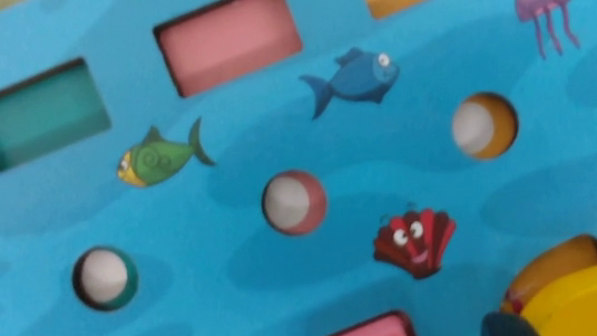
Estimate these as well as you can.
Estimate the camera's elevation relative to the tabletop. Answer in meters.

approximately 0.133 metres

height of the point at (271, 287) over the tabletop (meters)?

approximately 0.000 metres

